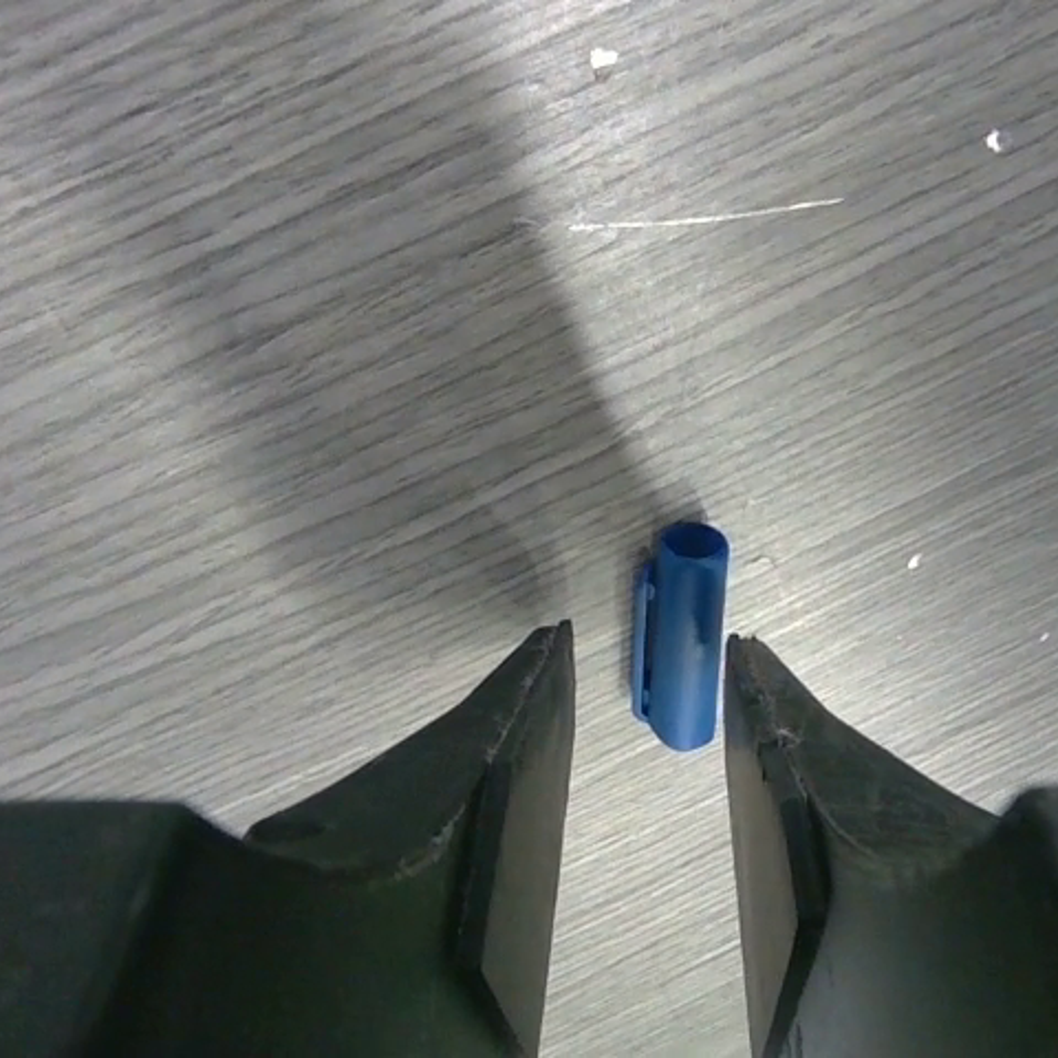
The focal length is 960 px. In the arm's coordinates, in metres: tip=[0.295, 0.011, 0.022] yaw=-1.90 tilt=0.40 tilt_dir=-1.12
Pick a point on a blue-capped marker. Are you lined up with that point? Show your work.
Blue-capped marker: pixel (684, 574)
Spot straight below the gripper: (631, 619)
Offset right in the picture: about 0.007 m
Offset up in the picture: about 0.011 m
Picture right, in the arm's axes = (cos(yaw), sin(yaw)) = (cos(-1.90), sin(-1.90)) = (-0.323, -0.946)
Picture up, in the arm's axes = (-sin(yaw), cos(yaw)) = (0.946, -0.323)
Move = offset right * picture right + offset up * picture up = 0.007 * (-0.323, -0.946) + 0.011 * (0.946, -0.323) = (0.008, -0.010) m
Goal = tip + move = (0.295, 0.011) + (0.008, -0.010) = (0.303, 0.001) m
Length of the move = sqrt(0.008^2 + (-0.010)^2) = 0.013 m
Lined up (within 0.02 m)? 0.013 < 0.02, so yes
